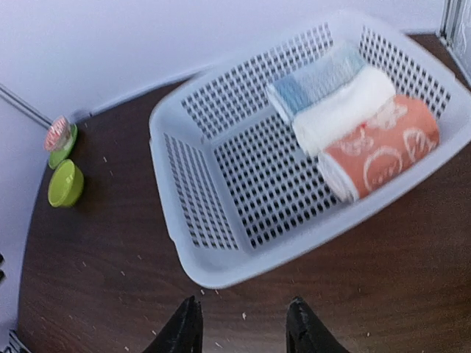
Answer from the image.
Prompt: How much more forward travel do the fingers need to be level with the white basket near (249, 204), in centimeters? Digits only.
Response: 22.7

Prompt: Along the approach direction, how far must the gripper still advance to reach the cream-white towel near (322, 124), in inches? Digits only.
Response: 8.2

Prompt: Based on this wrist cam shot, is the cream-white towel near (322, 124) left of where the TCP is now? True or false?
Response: False.

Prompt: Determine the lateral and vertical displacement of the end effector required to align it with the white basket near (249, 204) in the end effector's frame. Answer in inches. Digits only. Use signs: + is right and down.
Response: [0.4, 3.2]

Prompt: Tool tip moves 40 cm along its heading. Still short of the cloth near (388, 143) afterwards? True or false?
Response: False.

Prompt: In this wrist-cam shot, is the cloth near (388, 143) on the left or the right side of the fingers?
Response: right

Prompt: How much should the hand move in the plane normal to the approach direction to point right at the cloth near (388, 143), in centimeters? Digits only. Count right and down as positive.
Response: [14.6, -2.9]

